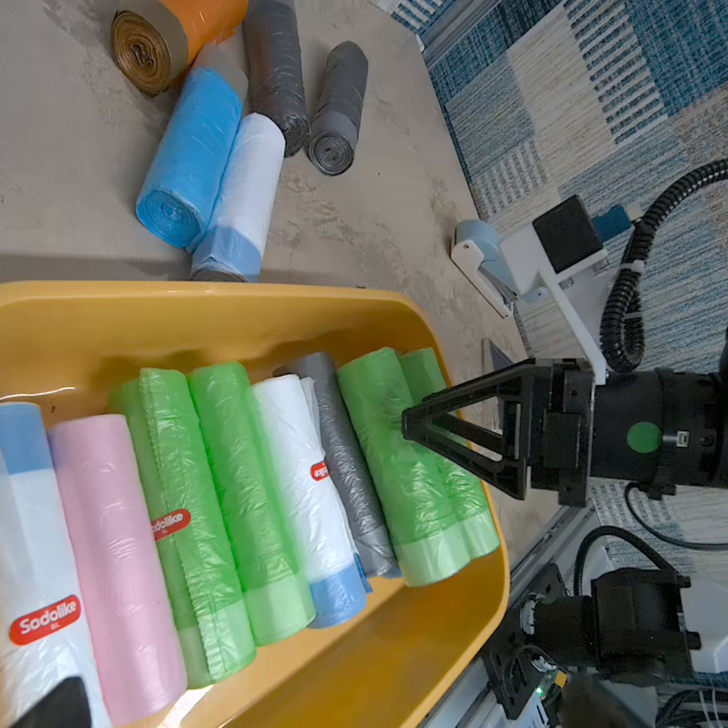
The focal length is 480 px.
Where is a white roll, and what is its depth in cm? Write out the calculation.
Position in the image: (230, 250)
Endpoints: (219, 192), (273, 203)
Size in pixels = sqrt((273 - 219)^2 + (203 - 192)^2) = 55 px
Actual size: about 3.7 cm
Depth = focal length * actual size / size in pixels = 480 * 3.7 / 55 = 32.3 cm
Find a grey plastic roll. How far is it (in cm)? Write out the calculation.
Position in the image: (316, 367)
Endpoints: (301, 357), (396, 576)
Size in pixels = sqrt((396 - 301)^2 + (576 - 357)^2) = 239 px
Actual size: about 15.3 cm
Depth = focal length * actual size / size in pixels = 480 * 15.3 / 239 = 30.7 cm
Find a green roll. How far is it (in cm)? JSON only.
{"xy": [273, 578], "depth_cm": 26.6}
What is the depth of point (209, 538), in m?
0.248
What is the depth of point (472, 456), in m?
0.296
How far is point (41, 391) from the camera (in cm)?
25.0
